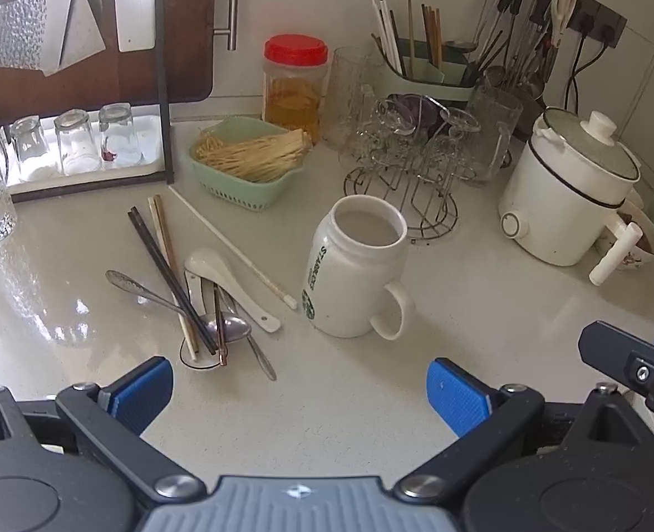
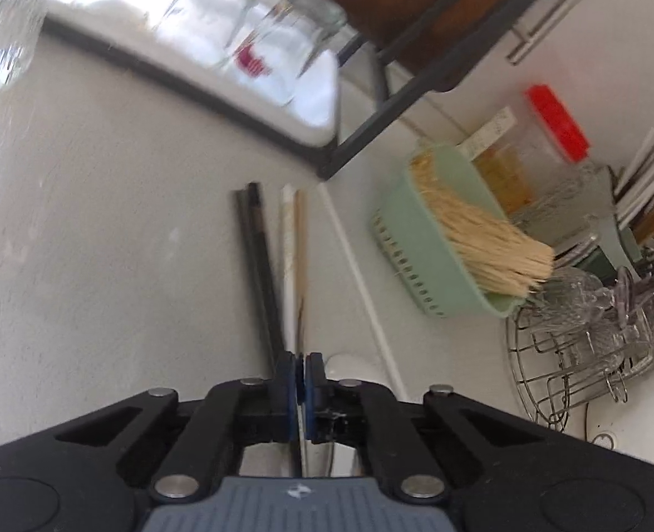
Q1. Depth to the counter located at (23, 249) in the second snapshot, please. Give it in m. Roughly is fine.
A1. 0.16 m.

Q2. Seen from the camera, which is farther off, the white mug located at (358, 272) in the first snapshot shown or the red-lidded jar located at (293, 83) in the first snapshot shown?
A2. The red-lidded jar.

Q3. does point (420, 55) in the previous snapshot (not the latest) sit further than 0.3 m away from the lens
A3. Yep.

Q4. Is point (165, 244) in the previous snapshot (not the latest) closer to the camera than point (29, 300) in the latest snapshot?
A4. Nope.

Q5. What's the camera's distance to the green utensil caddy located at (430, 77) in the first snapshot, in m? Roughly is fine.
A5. 0.61 m.

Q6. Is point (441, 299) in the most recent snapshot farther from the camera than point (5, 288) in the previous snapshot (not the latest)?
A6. Nope.

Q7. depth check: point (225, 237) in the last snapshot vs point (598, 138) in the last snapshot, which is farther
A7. Point (598, 138) in the last snapshot.

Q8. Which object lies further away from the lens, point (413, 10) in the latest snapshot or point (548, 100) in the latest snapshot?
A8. Point (548, 100) in the latest snapshot.

